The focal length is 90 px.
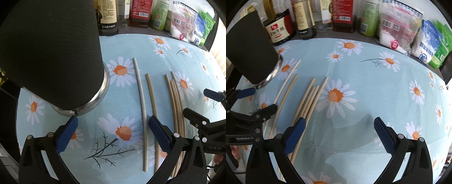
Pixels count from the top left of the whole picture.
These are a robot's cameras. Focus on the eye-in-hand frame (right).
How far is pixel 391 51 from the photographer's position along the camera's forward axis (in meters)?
0.189

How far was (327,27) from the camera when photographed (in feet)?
0.707

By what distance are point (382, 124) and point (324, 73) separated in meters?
0.127

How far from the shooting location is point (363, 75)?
0.507 ft

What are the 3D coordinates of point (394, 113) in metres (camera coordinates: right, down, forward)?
(0.095, 0.033, 0.124)

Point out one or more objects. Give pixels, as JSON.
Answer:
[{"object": "red-labelled bottle", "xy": [343, 14]}, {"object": "holder", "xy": [251, 47]}, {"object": "green bottle", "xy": [370, 18]}]

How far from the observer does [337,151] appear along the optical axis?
10.3 cm

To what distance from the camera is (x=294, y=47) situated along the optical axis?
19.9 cm

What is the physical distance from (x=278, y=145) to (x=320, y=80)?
122mm

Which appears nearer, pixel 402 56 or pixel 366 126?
pixel 366 126

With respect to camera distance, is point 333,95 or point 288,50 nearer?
point 333,95

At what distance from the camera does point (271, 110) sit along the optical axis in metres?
0.109

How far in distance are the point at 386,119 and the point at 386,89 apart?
0.184 ft

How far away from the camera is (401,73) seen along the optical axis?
0.159 meters

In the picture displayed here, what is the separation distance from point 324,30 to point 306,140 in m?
0.293

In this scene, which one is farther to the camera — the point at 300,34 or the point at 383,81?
the point at 300,34

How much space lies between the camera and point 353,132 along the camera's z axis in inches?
4.51

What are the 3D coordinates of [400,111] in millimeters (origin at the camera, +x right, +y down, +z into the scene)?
(110, 30, 126)
